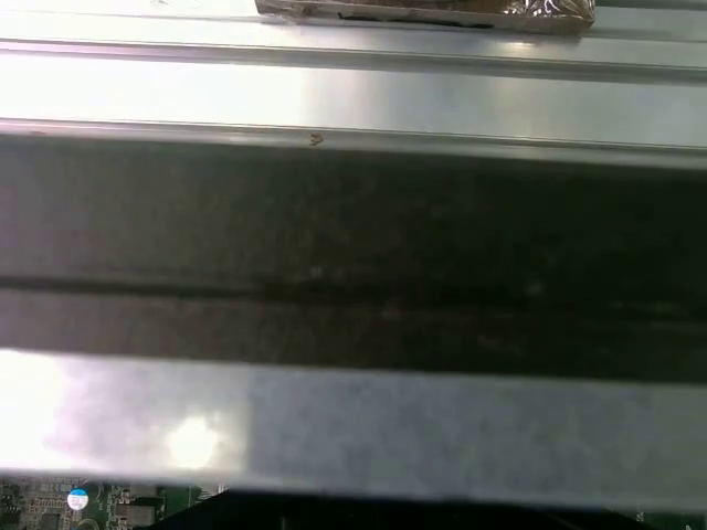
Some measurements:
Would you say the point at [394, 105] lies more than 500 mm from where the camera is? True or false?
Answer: False
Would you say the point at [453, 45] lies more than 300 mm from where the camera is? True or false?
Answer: False
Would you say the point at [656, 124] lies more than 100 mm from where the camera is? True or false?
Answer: True
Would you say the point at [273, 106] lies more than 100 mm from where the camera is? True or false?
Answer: True
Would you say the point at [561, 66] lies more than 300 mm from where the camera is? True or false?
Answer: False
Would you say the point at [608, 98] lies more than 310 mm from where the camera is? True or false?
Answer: False
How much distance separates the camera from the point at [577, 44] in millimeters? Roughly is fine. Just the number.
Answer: 211
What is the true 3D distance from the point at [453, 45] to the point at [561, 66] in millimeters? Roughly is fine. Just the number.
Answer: 53
